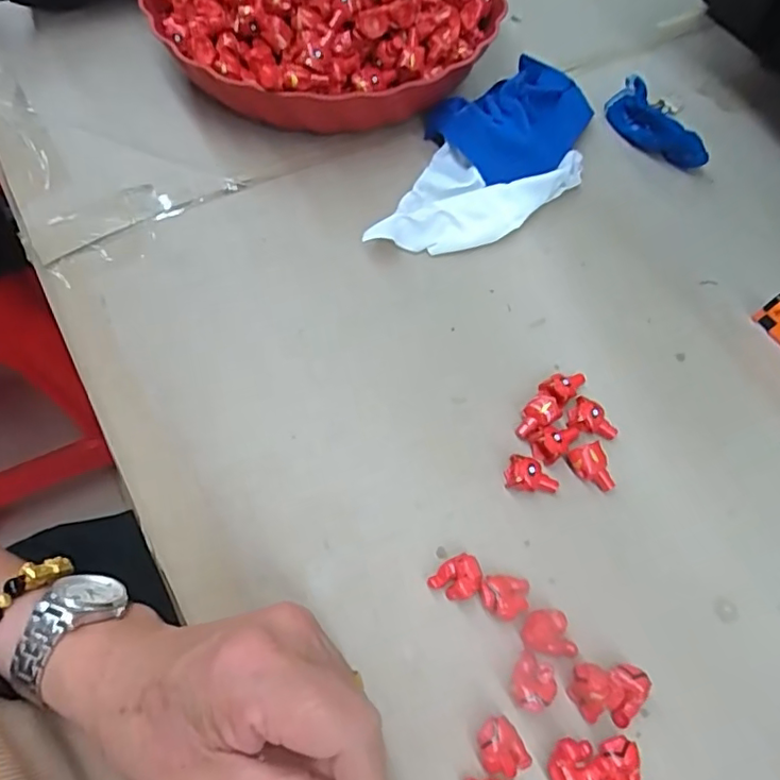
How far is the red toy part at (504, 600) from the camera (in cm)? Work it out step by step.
Edges: (479, 593), (528, 593)
Real span ≈ 2.2 cm
Span in the image = 528 - 479 = 49 px
Focal length ≈ 590 px
Distance from the camera = focal length × real span / span in the image = 590 × 2.2 / 49 = 26.5 cm
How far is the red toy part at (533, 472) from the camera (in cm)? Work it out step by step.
Edges: (503, 474), (558, 484)
Real span ≈ 2.8 cm
Span in the image = √((558 - 503)² + (484 - 474)²) = 56 px
Distance from the camera = focal length × real span / span in the image = 590 × 2.8 / 56 = 29.5 cm
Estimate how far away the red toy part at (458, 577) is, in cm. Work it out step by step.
Edges: (427, 579), (482, 579)
Real span ≈ 2.5 cm
Span in the image = 482 - 427 = 55 px
Distance from the camera = focal length × real span / span in the image = 590 × 2.5 / 55 = 26.8 cm
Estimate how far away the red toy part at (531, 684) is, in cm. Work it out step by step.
Edges: (531, 652), (531, 711)
Real span ≈ 2.5 cm
Span in the image = 711 - 652 = 59 px
Distance from the camera = focal length × real span / span in the image = 590 × 2.5 / 59 = 25.0 cm
